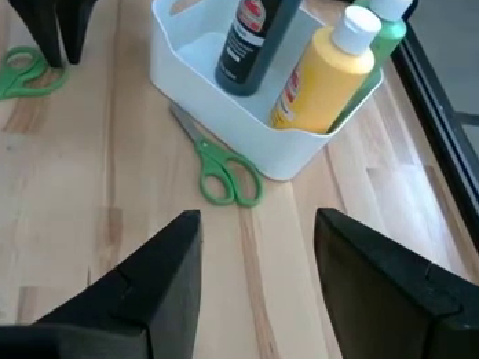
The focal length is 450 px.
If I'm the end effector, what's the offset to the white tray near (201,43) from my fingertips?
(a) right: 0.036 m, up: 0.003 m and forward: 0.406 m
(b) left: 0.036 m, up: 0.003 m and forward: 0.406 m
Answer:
(b)
